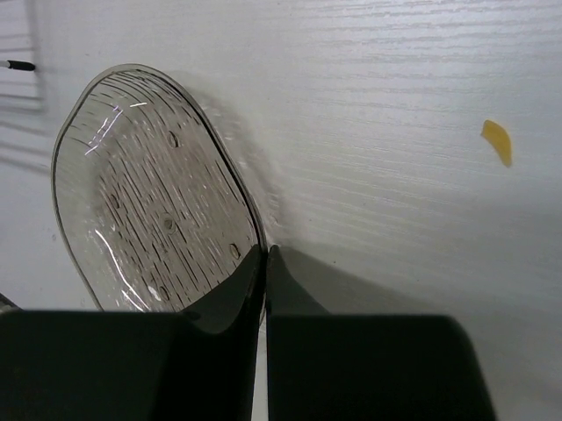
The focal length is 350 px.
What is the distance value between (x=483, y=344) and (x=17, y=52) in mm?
314

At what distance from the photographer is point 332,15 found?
0.394 feet

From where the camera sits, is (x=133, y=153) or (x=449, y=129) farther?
(x=133, y=153)

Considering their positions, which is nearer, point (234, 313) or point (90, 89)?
point (234, 313)

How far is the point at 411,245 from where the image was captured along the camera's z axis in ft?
0.407

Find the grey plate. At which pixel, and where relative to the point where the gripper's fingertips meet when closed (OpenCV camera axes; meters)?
(149, 193), offset (-0.062, -0.028, 0.029)

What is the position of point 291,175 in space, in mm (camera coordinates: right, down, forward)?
(4, -16, 141)

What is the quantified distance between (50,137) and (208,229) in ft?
0.507

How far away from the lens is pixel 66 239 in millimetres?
239

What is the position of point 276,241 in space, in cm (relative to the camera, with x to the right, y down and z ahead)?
(-0.2, 1.1, 15.2)

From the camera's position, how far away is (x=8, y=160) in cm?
27.6

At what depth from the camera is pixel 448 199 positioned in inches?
4.49

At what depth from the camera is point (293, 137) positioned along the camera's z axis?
5.40 inches

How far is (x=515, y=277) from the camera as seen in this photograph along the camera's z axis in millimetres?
109

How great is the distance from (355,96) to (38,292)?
325 mm

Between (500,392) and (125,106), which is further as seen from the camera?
(125,106)

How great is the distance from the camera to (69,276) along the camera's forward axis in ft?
0.876

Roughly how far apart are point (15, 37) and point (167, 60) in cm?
14.6
